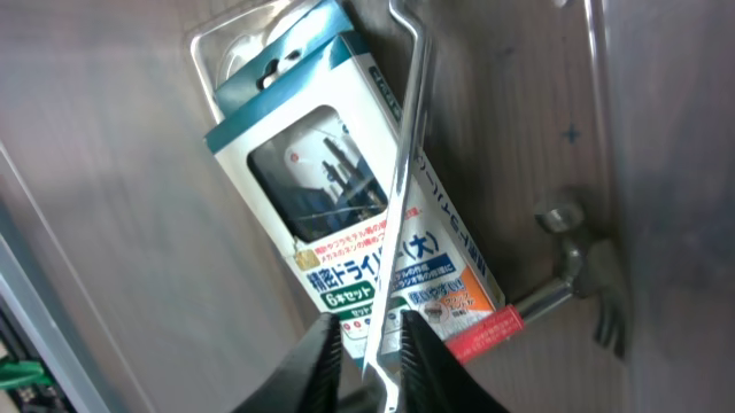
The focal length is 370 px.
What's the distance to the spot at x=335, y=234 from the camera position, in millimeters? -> 154mm
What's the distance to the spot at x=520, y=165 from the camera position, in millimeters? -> 145mm
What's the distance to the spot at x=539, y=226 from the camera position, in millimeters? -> 151mm
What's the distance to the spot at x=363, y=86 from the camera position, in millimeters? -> 128mm
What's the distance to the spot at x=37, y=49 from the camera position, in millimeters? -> 202mm
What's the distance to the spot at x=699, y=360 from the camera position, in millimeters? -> 152mm
